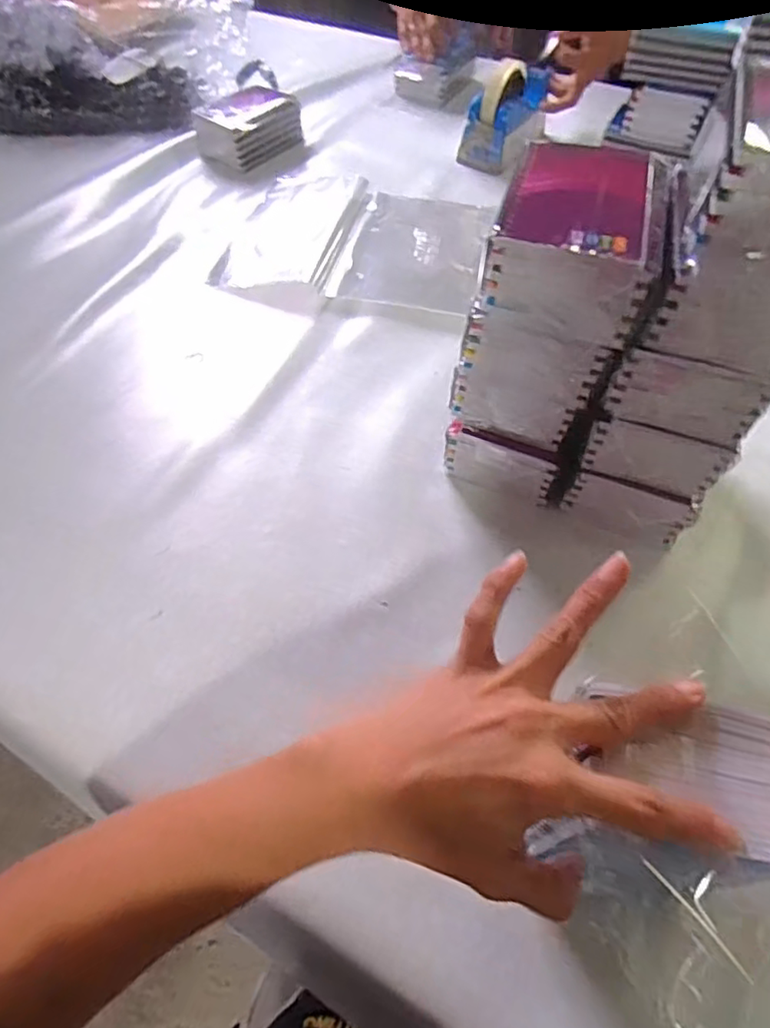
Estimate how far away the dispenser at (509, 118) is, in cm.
83.2
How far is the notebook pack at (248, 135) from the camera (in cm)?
84.1
